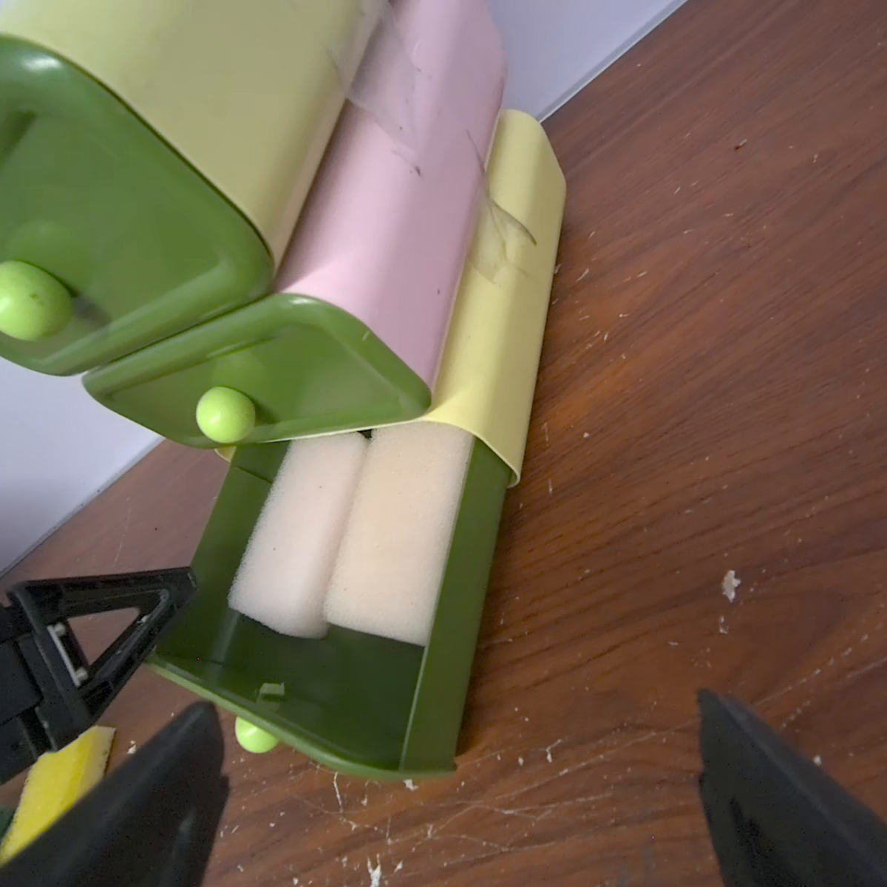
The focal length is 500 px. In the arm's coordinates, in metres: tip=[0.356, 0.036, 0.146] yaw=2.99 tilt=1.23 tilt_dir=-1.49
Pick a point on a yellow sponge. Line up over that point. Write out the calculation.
Yellow sponge: pixel (68, 771)
Going straight down, the gripper lands at: (641, 801)
Gap right in the image ≈ -0.385 m
Gap up in the image ≈ 0.034 m
Image right, in the arm's axes = (cos(yaw), sin(yaw)) = (cos(2.99), sin(2.99)) = (-0.989, 0.151)
Image up, in the arm's axes = (-sin(yaw), cos(yaw)) = (-0.151, -0.989)
Move = gap right × image right + gap up × image up = -0.385 × (-0.989, 0.151) + 0.034 × (-0.151, -0.989) = (0.376, -0.092) m
Goal = tip + move = (0.356, 0.036) + (0.376, -0.092) = (0.732, -0.056) m
Distance to move = √(0.376² + (-0.092)²) = 0.387 m
Lined up already (within 0.02 m)? 0.387 ≥ 0.02, so no
